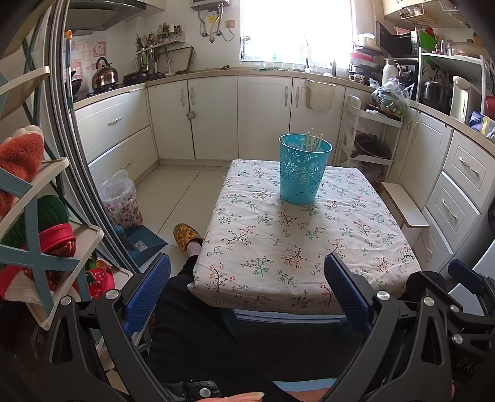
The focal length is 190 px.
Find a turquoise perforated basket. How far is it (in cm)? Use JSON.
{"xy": [305, 173], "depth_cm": 42.6}
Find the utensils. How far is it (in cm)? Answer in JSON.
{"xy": [314, 142], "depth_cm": 47.3}
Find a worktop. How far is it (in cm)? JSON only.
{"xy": [278, 247], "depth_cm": 37.6}
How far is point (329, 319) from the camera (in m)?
0.590
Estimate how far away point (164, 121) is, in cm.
134.8
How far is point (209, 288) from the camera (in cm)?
29.9
